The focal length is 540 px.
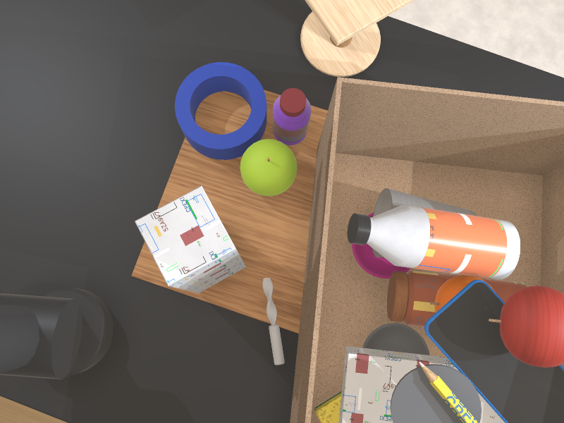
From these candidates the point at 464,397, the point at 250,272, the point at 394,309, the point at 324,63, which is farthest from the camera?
the point at 324,63

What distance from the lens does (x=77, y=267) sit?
2.221ft

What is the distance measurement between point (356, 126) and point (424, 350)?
269mm

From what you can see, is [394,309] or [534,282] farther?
[534,282]

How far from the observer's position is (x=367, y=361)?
1.881 ft

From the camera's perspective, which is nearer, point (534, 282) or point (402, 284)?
point (402, 284)

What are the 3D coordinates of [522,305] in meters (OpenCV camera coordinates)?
(0.209, 0.082, 0.471)

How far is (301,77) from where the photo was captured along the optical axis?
2.391ft

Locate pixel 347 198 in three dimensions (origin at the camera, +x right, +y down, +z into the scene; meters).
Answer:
(0.084, -0.017, 0.695)

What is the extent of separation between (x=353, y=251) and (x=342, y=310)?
0.07 m

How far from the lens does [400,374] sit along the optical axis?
0.57m

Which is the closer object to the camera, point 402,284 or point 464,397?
point 464,397

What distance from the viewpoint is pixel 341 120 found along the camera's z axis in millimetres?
587

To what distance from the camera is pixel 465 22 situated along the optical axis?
57.80 inches

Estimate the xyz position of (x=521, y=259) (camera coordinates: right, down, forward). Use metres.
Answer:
(0.303, 0.060, 0.685)

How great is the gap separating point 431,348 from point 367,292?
0.335 feet

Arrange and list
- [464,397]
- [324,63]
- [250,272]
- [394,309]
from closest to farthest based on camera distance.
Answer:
[464,397] < [394,309] < [250,272] < [324,63]

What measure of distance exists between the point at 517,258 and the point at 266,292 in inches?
11.37

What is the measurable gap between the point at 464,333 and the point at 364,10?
1.072 ft

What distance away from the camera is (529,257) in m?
0.69

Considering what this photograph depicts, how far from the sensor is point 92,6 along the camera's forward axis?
0.74 m

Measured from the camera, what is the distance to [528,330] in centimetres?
46.0

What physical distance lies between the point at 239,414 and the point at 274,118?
0.36 metres
